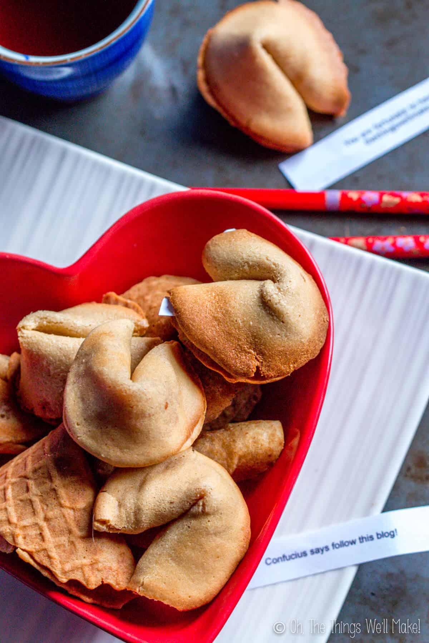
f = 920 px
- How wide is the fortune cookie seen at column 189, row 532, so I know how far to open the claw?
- 6.0 cm
